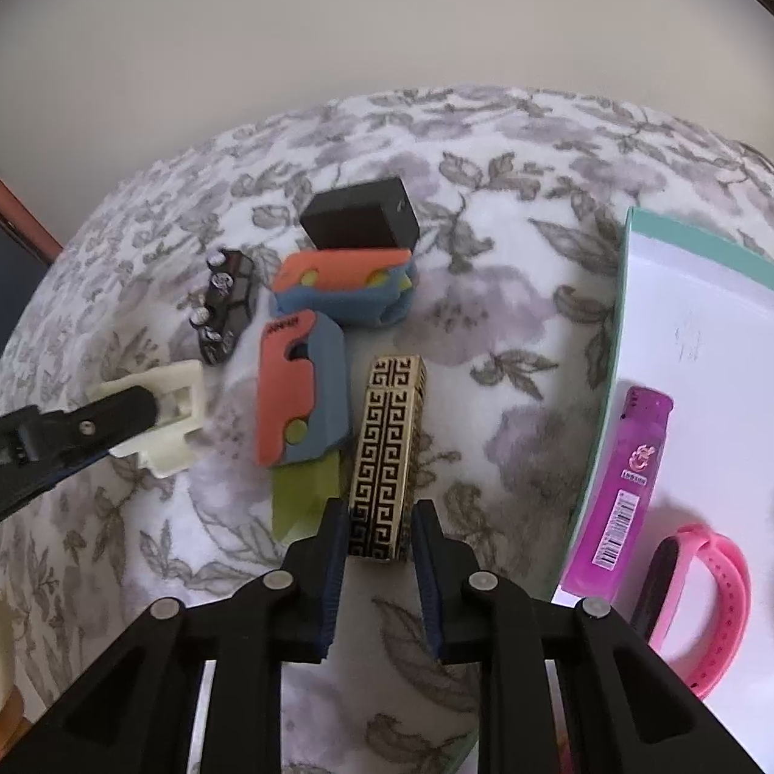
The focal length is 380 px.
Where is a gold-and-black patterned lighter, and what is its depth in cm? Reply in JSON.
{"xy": [383, 478], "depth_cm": 13.2}
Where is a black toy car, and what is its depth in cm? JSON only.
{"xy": [224, 307], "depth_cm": 17.8}
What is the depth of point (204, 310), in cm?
17.3
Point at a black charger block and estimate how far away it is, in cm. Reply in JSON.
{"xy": [373, 214], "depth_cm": 15.8}
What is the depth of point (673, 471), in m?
0.108
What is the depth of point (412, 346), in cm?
16.5
